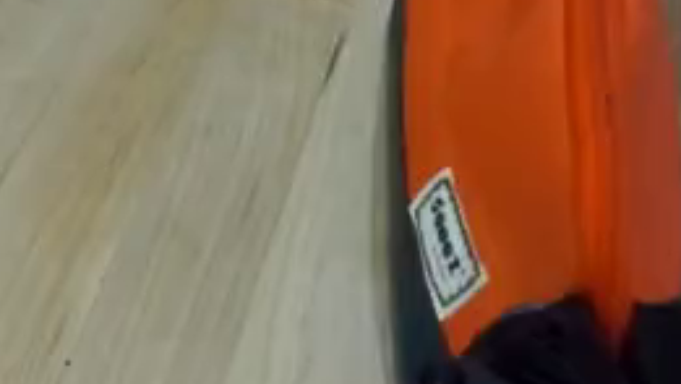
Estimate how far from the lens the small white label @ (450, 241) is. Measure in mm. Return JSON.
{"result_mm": 246}
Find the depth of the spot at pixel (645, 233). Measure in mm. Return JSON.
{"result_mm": 220}
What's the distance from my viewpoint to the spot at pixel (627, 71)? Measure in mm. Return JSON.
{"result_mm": 232}
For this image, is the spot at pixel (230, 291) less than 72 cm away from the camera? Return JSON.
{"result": true}
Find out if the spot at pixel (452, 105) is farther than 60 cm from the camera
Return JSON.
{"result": false}
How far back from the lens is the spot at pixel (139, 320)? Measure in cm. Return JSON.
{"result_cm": 28.2}
